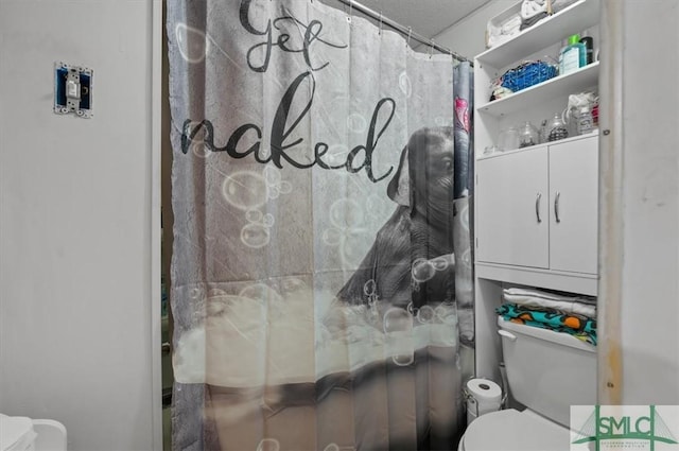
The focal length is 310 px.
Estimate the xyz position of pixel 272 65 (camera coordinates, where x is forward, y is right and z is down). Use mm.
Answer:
(1046, -227, -541)

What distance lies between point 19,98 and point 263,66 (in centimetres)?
63

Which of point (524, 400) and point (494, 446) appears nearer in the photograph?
point (494, 446)

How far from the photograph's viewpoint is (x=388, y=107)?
1.33 meters

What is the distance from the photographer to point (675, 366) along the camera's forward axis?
229 mm

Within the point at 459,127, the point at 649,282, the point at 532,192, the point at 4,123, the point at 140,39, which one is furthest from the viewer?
the point at 459,127

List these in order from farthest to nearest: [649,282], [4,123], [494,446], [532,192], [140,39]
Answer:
[532,192]
[494,446]
[140,39]
[4,123]
[649,282]

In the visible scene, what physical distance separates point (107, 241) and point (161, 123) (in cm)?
36

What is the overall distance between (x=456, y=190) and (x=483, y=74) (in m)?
0.59

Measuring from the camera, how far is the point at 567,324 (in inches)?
47.8

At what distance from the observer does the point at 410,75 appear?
4.66 ft

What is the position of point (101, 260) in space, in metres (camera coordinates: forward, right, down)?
(0.83, -0.64, 0.09)

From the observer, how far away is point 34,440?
699mm

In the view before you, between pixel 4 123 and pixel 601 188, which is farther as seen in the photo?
pixel 4 123

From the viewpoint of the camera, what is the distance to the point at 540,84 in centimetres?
129

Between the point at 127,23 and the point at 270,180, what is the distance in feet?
1.87

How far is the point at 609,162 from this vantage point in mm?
263

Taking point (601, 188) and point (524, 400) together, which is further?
point (524, 400)

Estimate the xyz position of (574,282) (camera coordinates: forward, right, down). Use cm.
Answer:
(118, 89, 22)

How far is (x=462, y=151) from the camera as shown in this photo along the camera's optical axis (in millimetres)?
1542

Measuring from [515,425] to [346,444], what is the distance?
665mm

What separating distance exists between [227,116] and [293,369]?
88 cm

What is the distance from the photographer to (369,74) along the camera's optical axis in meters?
1.27
